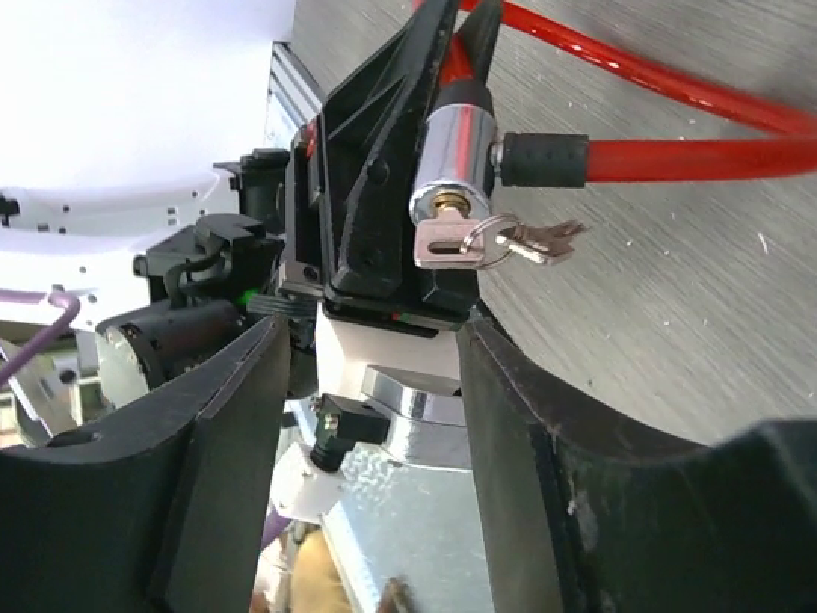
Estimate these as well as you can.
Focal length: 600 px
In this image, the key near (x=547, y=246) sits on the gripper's right.
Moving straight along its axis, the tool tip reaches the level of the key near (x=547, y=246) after 2.7 cm.
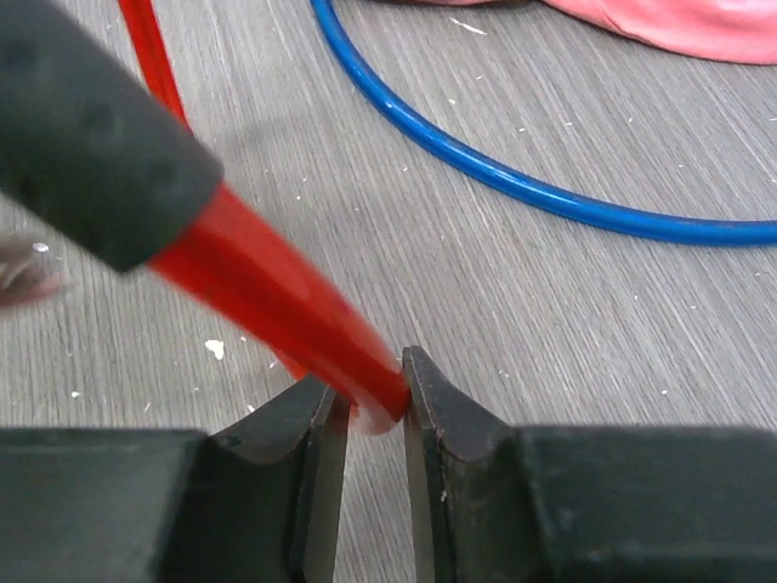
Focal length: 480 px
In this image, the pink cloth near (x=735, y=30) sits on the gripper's right.
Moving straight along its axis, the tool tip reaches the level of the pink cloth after 21.7 cm.
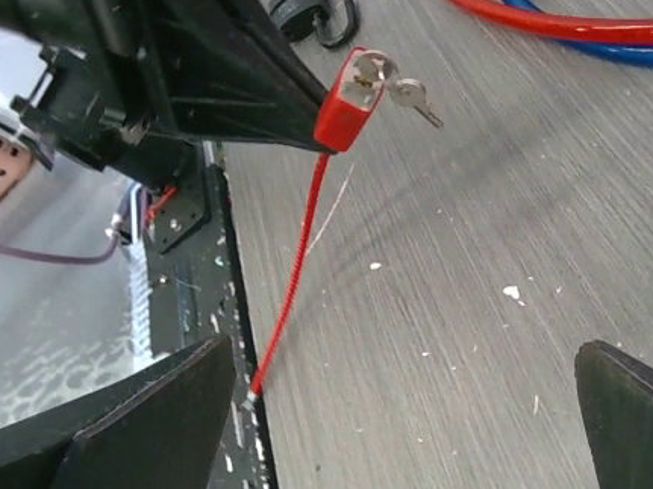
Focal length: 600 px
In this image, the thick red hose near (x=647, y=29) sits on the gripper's right.
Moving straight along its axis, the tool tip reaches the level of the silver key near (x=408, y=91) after 14.0 cm.
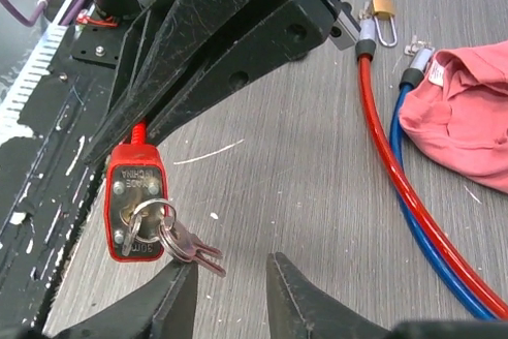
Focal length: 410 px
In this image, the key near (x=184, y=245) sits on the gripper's left.
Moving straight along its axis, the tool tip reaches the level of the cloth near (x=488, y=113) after 30.2 cm.
